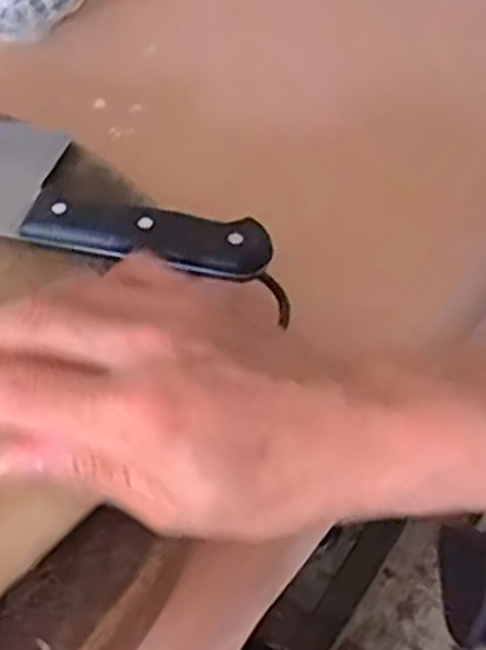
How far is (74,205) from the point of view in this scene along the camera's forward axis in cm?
39.2

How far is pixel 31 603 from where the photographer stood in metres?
0.29

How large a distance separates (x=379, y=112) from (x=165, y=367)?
0.84 metres

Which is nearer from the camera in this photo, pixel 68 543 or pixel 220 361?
pixel 220 361

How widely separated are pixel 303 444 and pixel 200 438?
0.03m

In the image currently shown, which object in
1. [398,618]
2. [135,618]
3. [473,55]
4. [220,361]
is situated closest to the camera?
[220,361]

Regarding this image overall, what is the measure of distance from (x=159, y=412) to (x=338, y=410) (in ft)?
0.18

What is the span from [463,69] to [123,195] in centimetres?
61.3

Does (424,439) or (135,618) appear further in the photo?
(135,618)

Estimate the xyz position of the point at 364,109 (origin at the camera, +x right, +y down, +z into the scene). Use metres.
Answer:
(0.144, -0.260, 1.029)

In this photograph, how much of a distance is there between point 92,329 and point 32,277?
0.13m

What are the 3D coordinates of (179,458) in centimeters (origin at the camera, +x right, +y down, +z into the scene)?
(-1.9, 3.8, 24.7)

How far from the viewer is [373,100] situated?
1.00 metres

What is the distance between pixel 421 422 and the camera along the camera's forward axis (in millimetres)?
267

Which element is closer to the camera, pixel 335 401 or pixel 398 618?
pixel 335 401

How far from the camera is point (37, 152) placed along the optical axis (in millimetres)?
419

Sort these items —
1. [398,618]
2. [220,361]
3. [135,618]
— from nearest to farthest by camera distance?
[220,361], [135,618], [398,618]

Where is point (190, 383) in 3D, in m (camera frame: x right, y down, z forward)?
(-0.016, 0.017, 0.252)

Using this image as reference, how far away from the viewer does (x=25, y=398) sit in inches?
9.69

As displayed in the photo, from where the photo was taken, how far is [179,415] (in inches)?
9.73

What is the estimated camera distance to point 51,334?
0.26 m

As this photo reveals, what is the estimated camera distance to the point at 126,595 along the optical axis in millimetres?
290

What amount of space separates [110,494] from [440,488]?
0.10 metres
